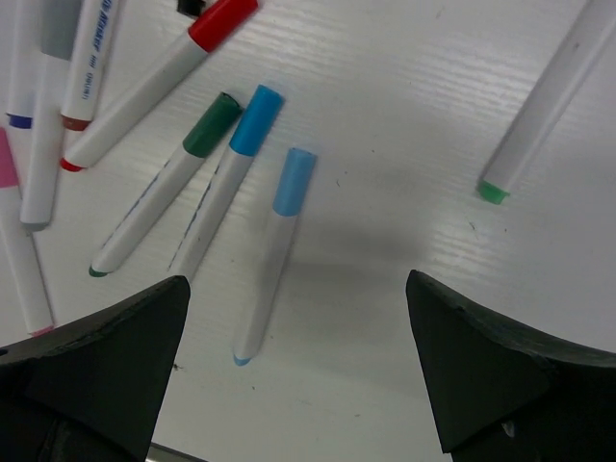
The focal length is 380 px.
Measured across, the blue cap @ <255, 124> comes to 13 millimetres.
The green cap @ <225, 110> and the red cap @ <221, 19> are 36 millimetres apart.
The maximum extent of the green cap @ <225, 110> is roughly 31 millimetres.
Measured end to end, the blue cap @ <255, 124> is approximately 30 millimetres.
